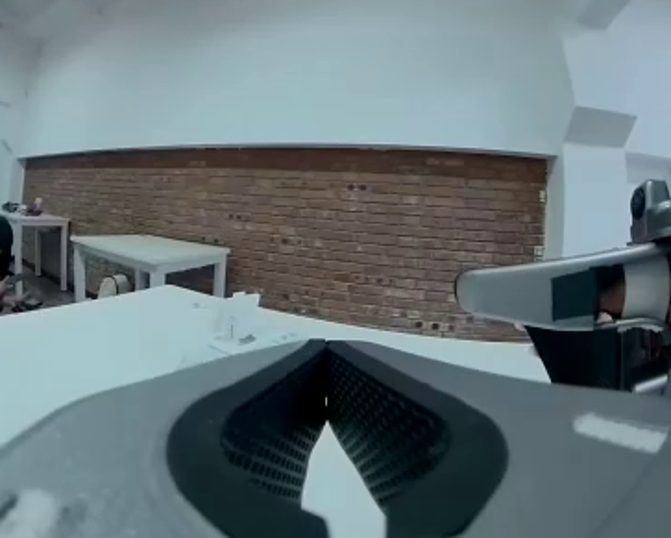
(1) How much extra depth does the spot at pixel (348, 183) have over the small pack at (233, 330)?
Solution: Roughly 117 cm farther from the camera.
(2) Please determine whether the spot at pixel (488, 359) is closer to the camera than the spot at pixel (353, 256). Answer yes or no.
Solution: Yes.
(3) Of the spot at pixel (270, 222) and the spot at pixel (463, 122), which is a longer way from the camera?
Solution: It would be the spot at pixel (270, 222).
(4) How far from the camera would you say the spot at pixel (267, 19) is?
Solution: I'd say 131 cm.
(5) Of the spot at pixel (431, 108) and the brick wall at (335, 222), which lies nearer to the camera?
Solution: The spot at pixel (431, 108) is closest.
